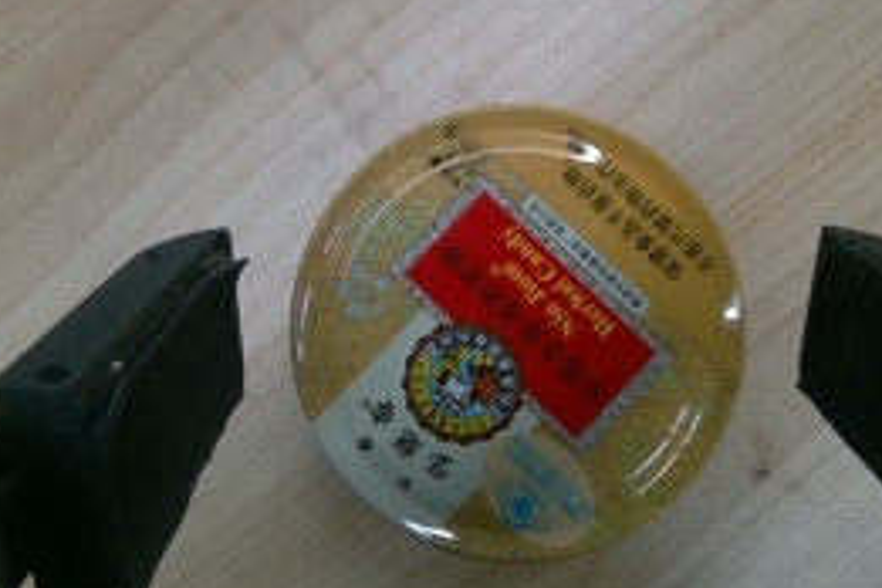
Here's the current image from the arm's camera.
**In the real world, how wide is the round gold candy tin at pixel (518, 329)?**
7.1 centimeters.

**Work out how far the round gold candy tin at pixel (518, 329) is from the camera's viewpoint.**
11.6 centimeters.

